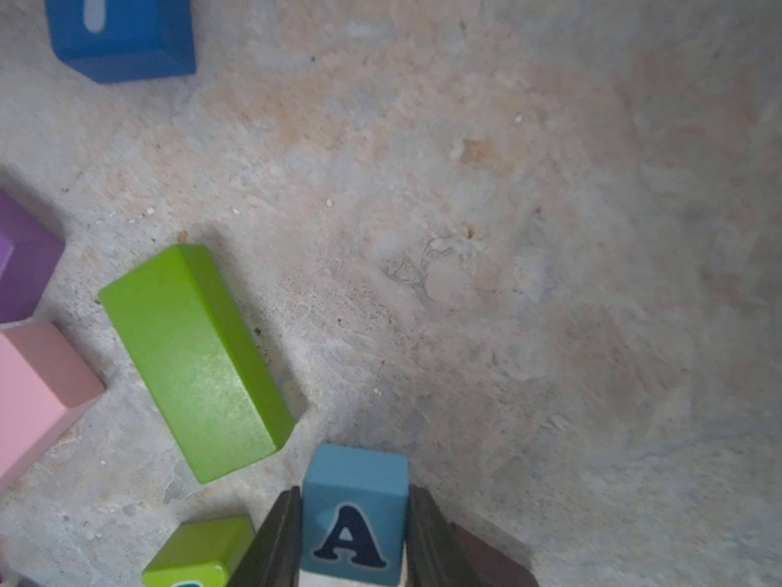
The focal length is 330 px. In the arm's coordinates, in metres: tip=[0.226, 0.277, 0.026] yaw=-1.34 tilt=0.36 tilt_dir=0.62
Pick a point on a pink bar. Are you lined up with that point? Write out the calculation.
Pink bar: pixel (0, 411)
Spot straight below the gripper: (356, 502)
Offset right in the picture ≈ -0.117 m
Offset up in the picture ≈ 0.018 m
Picture right, in the arm's axes = (cos(yaw), sin(yaw)) = (cos(-1.34), sin(-1.34)) = (0.229, -0.973)
Picture up, in the arm's axes = (-sin(yaw), cos(yaw)) = (0.973, 0.229)
Move = offset right × picture right + offset up × picture up = -0.117 × (0.229, -0.973) + 0.018 × (0.973, 0.229) = (-0.009, 0.118) m
Goal = tip + move = (0.226, 0.277) + (-0.009, 0.118) = (0.217, 0.395) m
Distance to move = √((-0.009)² + 0.118²) = 0.118 m
Lined up (within 0.02 m)? 0.118 ≥ 0.02, so no
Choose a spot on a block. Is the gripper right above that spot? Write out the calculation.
Block: pixel (356, 470)
Spot straight below the gripper: (356, 502)
Offset right in the picture ≈ 0.001 m
Offset up in the picture ≈ 0.011 m
Picture right, in the arm's axes = (cos(yaw), sin(yaw)) = (cos(-1.34), sin(-1.34)) = (0.229, -0.973)
Picture up, in the arm's axes = (-sin(yaw), cos(yaw)) = (0.973, 0.229)
Move = offset right × picture right + offset up × picture up = 0.001 × (0.229, -0.973) + 0.011 × (0.973, 0.229) = (0.011, 0.002) m
Goal = tip + move = (0.226, 0.277) + (0.011, 0.002) = (0.237, 0.279) m
Distance to move = √(0.011² + 0.002²) = 0.011 m
Lined up (within 0.02 m)? 0.011 < 0.02, so yes
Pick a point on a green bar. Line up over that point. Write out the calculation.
Green bar: pixel (195, 360)
Spot straight below the gripper: (356, 502)
Offset right in the picture ≈ -0.046 m
Offset up in the picture ≈ 0.037 m
Picture right, in the arm's axes = (cos(yaw), sin(yaw)) = (cos(-1.34), sin(-1.34)) = (0.229, -0.973)
Picture up, in the arm's axes = (-sin(yaw), cos(yaw)) = (0.973, 0.229)
Move = offset right × picture right + offset up × picture up = -0.046 × (0.229, -0.973) + 0.037 × (0.973, 0.229) = (0.025, 0.053) m
Goal = tip + move = (0.226, 0.277) + (0.025, 0.053) = (0.251, 0.330) m
Distance to move = √(0.025² + 0.053²) = 0.059 m
Lined up already (within 0.02 m)? 0.059 ≥ 0.02, so no
